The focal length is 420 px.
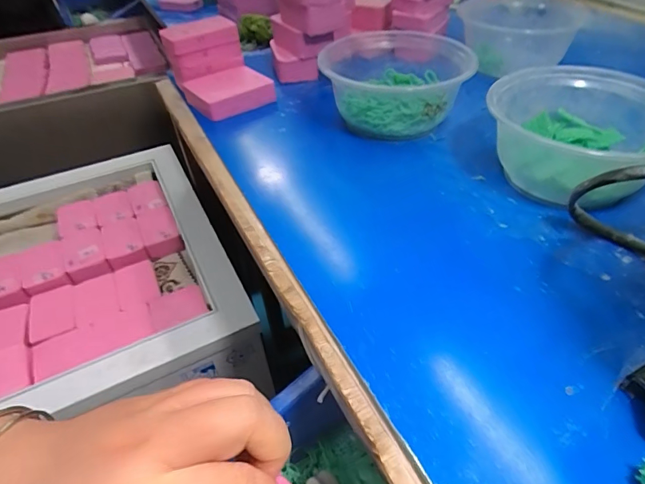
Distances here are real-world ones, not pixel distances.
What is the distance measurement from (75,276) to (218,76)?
29.6cm

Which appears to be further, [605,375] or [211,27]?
[211,27]

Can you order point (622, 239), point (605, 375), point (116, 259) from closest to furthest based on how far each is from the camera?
point (605, 375)
point (622, 239)
point (116, 259)

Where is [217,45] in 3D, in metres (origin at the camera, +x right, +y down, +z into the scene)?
(-0.108, -0.203, 0.438)

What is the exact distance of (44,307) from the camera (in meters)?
0.50

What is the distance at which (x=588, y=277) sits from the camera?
0.822ft

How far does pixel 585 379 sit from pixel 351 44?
0.35 meters

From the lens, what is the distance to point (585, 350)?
0.22 meters

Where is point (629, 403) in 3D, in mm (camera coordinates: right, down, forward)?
(147, 77, 194)

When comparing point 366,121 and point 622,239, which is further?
point 366,121

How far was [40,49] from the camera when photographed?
36.87 inches

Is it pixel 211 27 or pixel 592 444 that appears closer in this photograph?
pixel 592 444

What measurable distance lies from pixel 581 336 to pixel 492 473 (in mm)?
95

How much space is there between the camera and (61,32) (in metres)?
0.93

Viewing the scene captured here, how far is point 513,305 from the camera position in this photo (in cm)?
23.9

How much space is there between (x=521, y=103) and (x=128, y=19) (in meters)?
1.00

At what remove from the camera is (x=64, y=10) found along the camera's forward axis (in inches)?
46.05

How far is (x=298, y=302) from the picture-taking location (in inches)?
9.96

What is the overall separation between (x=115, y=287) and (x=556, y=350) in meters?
0.48

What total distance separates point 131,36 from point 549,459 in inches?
45.40

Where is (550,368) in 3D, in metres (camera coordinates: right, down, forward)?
(0.116, 0.064, 0.209)

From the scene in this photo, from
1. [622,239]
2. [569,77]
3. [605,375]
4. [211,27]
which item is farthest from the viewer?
[211,27]

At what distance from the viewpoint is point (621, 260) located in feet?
0.85
